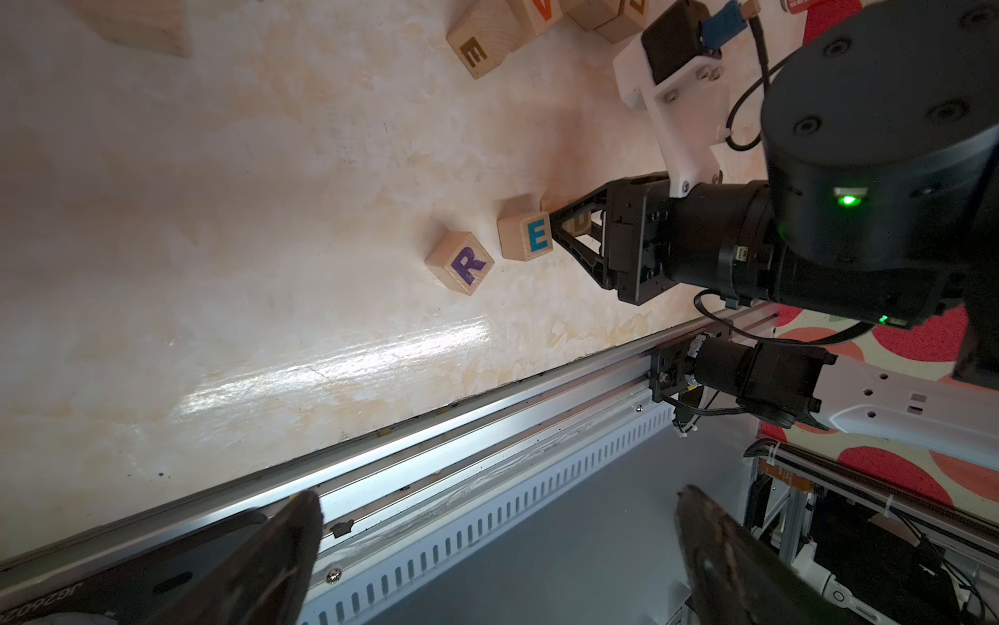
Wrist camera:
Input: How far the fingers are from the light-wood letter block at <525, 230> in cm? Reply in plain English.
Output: That's about 18.7 cm.
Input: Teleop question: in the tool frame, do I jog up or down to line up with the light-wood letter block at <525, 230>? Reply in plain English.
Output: Shift up.
